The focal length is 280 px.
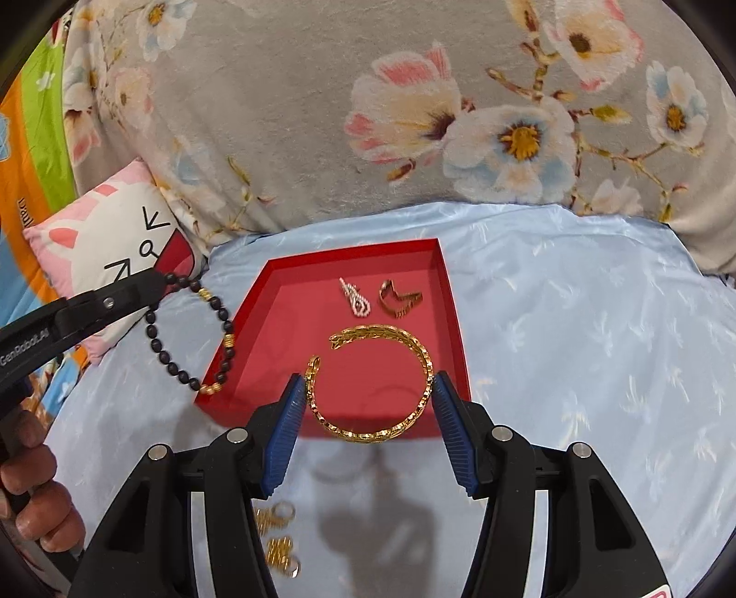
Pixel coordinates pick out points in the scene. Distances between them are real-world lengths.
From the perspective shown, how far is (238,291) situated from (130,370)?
241 millimetres

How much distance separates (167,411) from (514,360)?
1.313 feet

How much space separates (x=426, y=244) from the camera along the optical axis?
0.359 meters

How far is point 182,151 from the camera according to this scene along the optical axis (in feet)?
1.337

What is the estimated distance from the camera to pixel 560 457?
0.066 meters

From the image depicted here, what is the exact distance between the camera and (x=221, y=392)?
26.2 centimetres

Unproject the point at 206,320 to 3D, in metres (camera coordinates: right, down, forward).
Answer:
(-0.256, 0.018, 0.397)

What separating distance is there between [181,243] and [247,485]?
0.643m

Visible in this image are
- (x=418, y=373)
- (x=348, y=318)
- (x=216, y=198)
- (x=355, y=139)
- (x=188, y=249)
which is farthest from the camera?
(x=188, y=249)

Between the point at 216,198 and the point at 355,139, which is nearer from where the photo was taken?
the point at 355,139

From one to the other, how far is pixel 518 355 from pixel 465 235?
0.192 meters

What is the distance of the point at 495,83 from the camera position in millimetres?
262

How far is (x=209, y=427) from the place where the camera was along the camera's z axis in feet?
0.827

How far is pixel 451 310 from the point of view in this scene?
0.266m

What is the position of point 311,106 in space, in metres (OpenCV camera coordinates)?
(-0.087, -0.303, 0.340)

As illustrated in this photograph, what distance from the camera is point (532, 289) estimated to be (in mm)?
307

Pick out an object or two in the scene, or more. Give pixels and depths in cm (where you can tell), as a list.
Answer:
- grey floral blanket [322,115]: 35.2 cm
- gold chain cuff [381,381]
- dark beaded bracelet [192,336]
- shallow red tray [452,331]
- bronze-coloured ring-like band [399,300]
- pale blue sheet [598,349]: 22.1 cm

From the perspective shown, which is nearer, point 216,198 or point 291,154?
point 291,154
